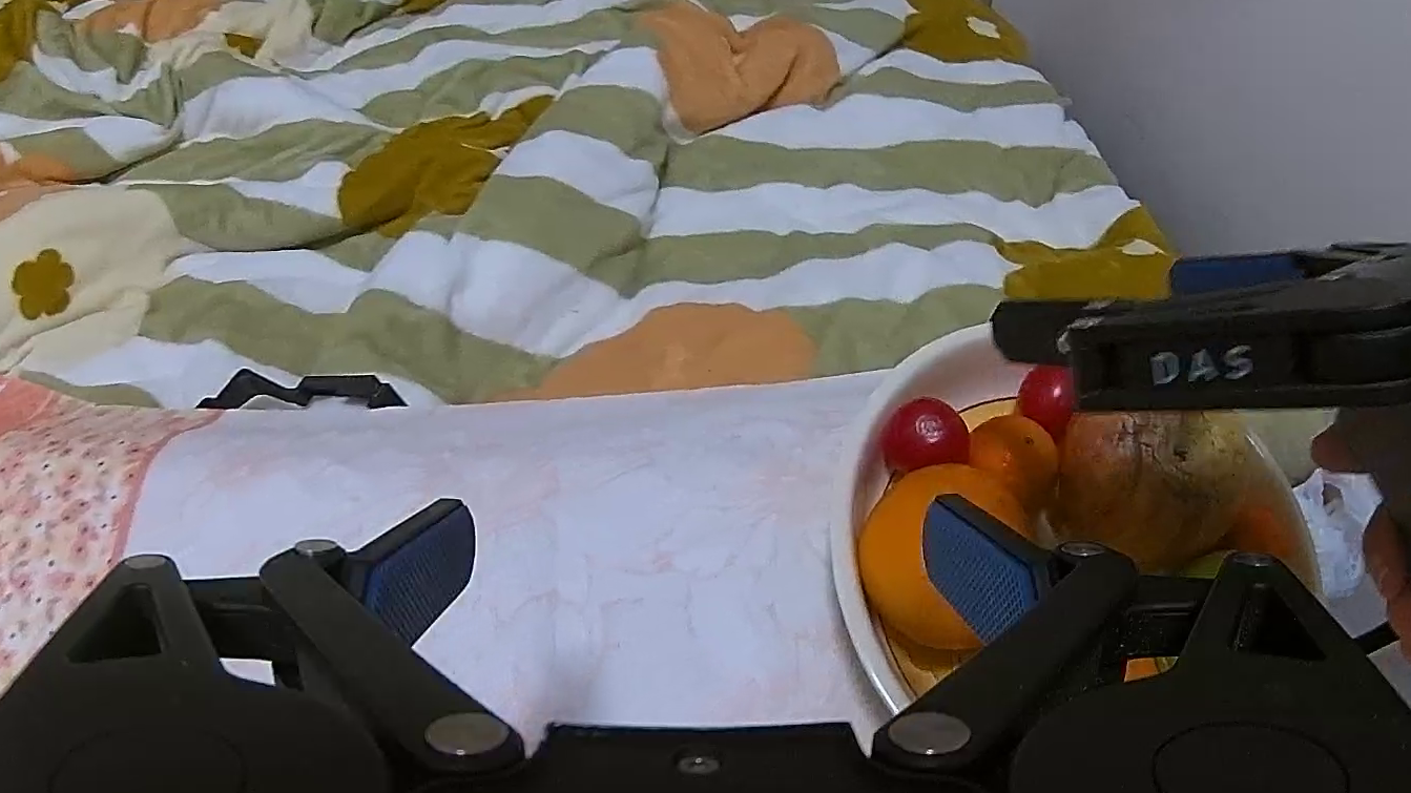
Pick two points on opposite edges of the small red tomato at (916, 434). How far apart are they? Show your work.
Real span ≈ 2.9 cm
Opposite edges: (880, 440), (966, 426)
Apparent span = sqrt((966 - 880)^2 + (440 - 426)^2) = 87 px
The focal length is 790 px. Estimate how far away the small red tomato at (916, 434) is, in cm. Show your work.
Distance = focal length * real span / apparent span = 790 * 2.9 / 87 = 26.3 cm
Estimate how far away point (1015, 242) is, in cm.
65.9
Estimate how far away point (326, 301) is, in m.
0.555
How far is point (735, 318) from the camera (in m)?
0.533
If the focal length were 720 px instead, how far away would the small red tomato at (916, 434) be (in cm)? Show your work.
Distance = focal length * real span / apparent span = 720 * 2.9 / 87 = 24.0 cm
